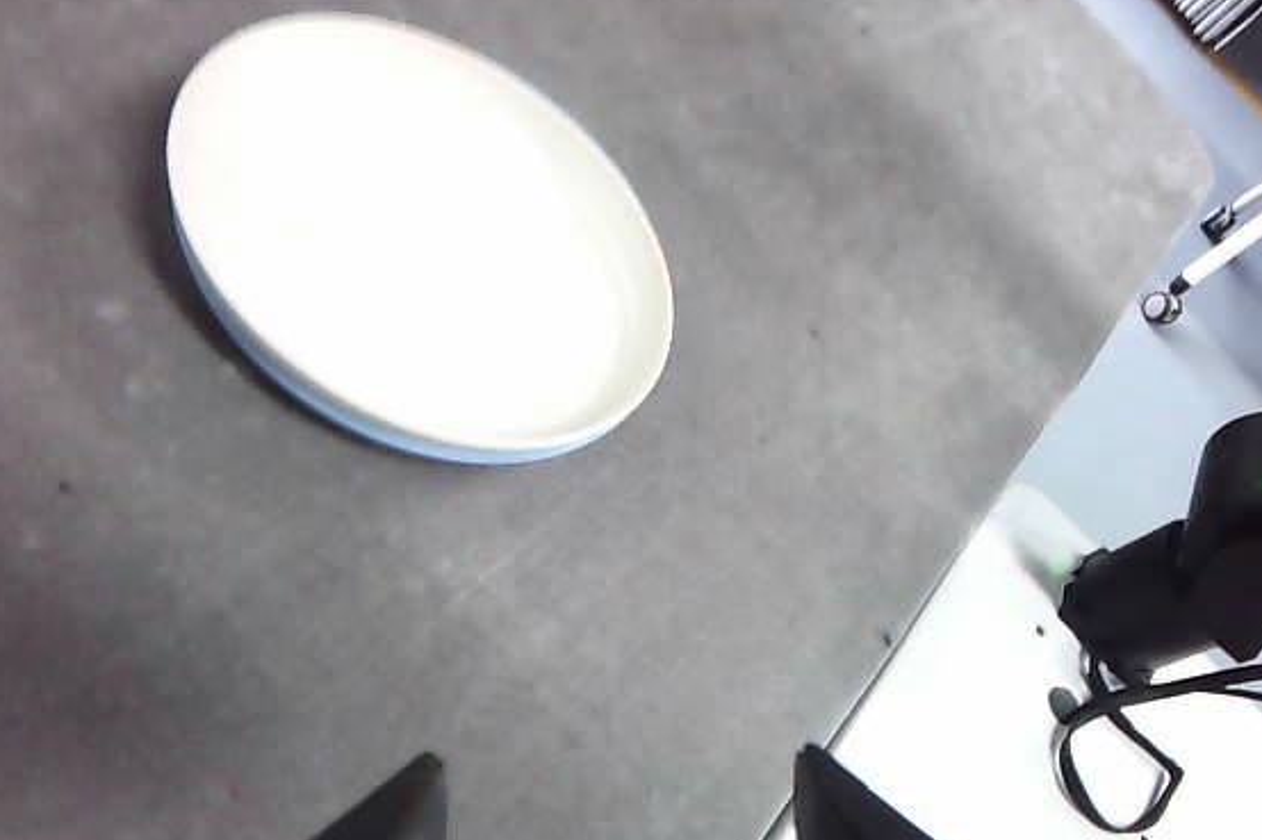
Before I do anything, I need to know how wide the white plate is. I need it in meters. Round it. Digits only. 0.21
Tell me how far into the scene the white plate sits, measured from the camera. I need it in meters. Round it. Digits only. 0.43
